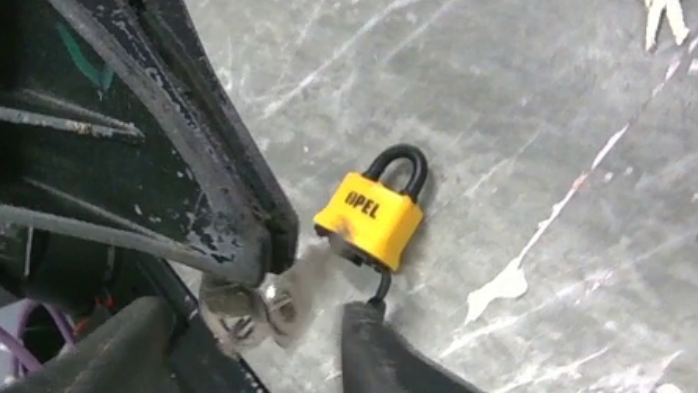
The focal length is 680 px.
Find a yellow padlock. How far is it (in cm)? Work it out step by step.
Position in the image: (371, 213)
Endpoints: (349, 259), (404, 144)
Size in the image = sqrt((404 - 349)**2 + (259 - 144)**2) = 127 px
Actual size ~ 6.9 cm
Depth = focal length * actual size / size in the image = 680 * 6.9 / 127 = 36.9 cm
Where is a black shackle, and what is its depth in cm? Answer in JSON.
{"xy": [407, 154], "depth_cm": 35.7}
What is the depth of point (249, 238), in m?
0.13
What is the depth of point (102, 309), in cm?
46.3
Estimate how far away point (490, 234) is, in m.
0.33
